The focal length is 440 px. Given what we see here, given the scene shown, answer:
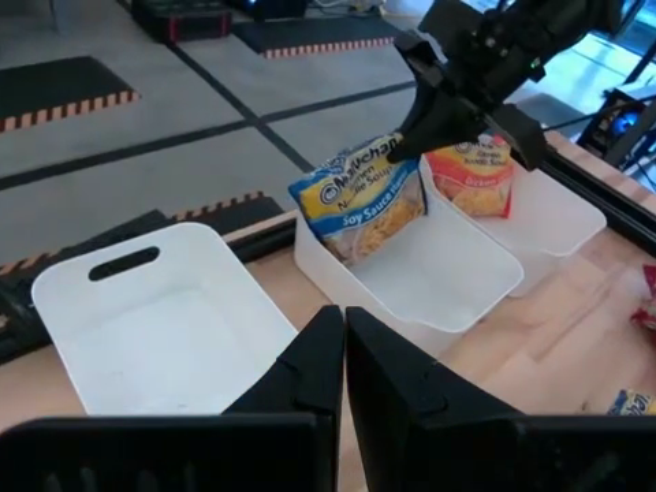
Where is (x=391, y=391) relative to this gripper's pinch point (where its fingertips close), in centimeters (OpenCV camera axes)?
(0.6, 0.2, -4.2)

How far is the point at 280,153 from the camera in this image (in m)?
2.126

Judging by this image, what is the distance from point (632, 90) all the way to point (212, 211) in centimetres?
217.6

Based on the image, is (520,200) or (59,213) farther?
(59,213)

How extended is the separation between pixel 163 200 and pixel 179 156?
0.307m

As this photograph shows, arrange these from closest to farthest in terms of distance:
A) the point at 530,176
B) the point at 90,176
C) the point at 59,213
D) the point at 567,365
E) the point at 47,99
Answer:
the point at 567,365 < the point at 530,176 < the point at 59,213 < the point at 90,176 < the point at 47,99

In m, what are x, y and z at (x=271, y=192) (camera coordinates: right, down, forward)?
(-0.248, -0.232, 1.902)

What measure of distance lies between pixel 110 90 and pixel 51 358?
2.222 m

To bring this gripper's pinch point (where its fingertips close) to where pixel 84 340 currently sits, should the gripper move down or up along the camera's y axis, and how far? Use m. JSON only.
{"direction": "down", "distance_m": 0.055}

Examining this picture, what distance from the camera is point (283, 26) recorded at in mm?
3365

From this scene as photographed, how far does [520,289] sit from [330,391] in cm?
48.4

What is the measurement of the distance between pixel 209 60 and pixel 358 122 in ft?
3.326

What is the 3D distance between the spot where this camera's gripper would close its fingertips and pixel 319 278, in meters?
0.328

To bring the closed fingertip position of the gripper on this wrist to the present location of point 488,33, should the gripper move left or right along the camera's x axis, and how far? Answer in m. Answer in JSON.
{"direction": "right", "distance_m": 0.120}

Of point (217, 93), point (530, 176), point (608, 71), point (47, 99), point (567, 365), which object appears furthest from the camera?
point (608, 71)

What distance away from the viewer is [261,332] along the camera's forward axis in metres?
0.354

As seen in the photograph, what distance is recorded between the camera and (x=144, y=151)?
6.245ft

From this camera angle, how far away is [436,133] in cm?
40.5

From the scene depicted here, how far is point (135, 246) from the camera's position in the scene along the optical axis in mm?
341

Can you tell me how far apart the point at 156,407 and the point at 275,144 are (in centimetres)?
195.1

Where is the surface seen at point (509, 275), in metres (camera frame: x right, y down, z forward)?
(0.171, 0.028, 0.430)

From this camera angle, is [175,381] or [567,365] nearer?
[175,381]

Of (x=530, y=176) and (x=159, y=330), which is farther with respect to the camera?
(x=530, y=176)

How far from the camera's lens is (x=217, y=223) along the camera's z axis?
1.672m

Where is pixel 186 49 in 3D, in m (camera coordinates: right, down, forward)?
(-0.894, -1.234, 2.738)

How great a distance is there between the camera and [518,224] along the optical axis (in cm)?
60.8

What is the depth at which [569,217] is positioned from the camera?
0.549m
